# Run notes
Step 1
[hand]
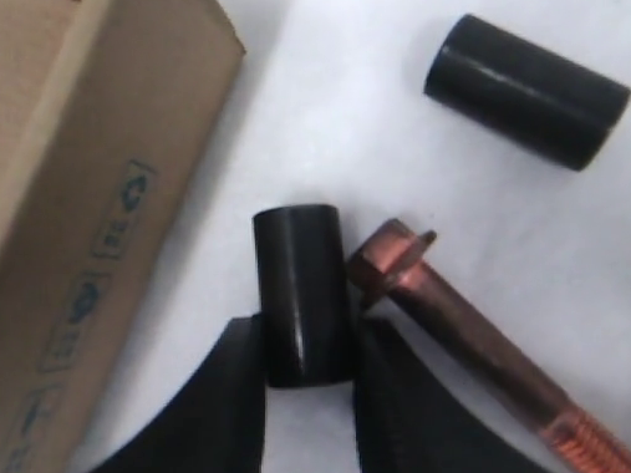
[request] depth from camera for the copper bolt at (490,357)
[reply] Approx. 10.6 centimetres
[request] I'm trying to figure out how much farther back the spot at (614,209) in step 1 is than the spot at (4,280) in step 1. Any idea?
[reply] Approx. 3.2 centimetres
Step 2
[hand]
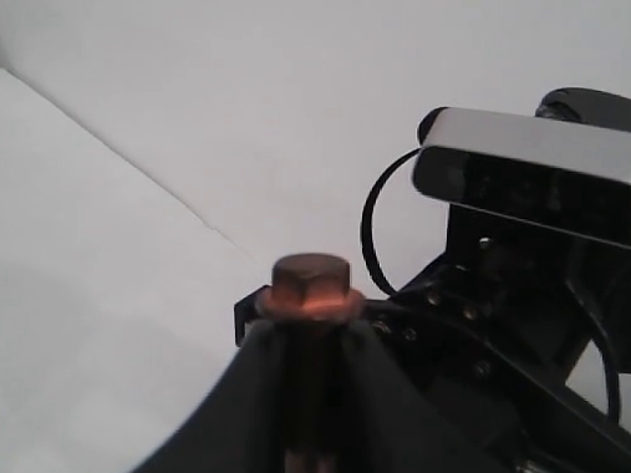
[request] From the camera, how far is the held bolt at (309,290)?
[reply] Approx. 10.6 centimetres
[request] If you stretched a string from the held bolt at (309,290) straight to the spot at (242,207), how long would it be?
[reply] Approx. 60.2 centimetres
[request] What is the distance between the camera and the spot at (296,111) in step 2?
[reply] Approx. 63.7 centimetres
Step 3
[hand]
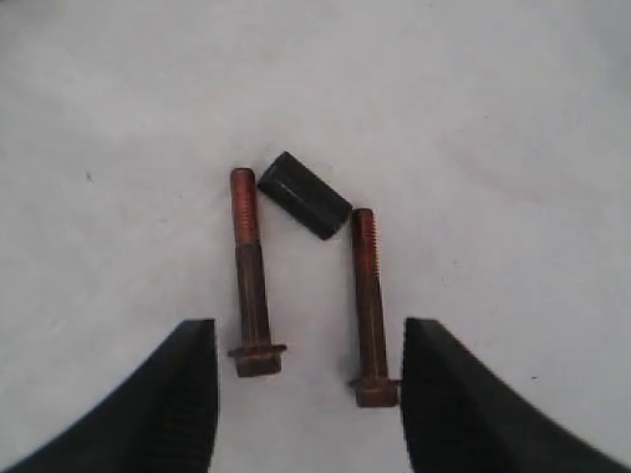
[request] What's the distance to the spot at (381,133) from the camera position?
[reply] Approx. 25.1 centimetres
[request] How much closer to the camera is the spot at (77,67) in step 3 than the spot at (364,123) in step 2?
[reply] 41.4 centimetres
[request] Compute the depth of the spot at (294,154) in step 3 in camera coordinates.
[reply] Approx. 23.5 centimetres
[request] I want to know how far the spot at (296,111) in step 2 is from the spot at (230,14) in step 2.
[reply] Approx. 11.8 centimetres
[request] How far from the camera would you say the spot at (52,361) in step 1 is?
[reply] Approx. 10.2 centimetres
